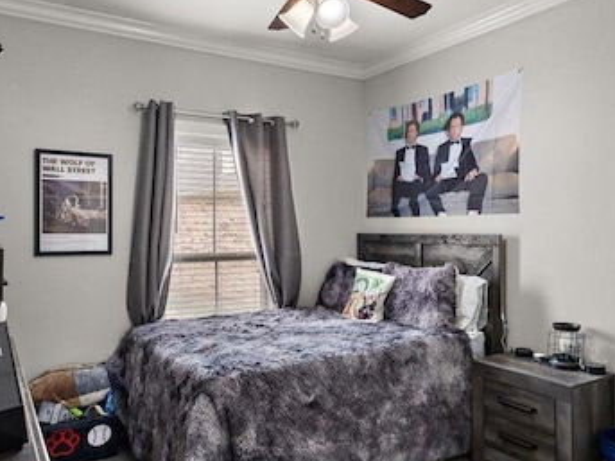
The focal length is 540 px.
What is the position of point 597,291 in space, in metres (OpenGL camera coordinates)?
(1.58, -0.33, -2.92)

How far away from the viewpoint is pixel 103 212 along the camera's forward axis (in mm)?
3583

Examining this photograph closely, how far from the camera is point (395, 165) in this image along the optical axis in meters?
4.29

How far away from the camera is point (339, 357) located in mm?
2806

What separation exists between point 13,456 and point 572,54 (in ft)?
10.7

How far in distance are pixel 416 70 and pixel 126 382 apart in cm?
302

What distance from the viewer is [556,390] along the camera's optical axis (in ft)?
8.77

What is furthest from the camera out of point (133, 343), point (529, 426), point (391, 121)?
point (391, 121)

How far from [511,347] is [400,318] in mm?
715

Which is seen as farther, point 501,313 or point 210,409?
point 501,313

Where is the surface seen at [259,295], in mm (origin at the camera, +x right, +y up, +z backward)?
(-381, -511, -4252)

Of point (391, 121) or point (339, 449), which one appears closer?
point (339, 449)

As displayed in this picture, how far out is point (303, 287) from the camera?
174 inches

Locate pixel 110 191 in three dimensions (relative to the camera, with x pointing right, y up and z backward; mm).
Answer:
(-1320, 264, -3606)

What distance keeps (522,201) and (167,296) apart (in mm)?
2473

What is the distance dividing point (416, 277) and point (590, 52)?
1664 mm

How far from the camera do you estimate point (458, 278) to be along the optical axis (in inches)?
137

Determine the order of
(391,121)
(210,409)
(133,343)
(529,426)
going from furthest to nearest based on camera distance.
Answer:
(391,121) → (133,343) → (529,426) → (210,409)

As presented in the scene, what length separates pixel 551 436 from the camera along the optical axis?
271cm

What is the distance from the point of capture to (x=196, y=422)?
2328mm

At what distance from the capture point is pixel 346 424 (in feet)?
9.01

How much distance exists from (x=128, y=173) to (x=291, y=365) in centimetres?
186
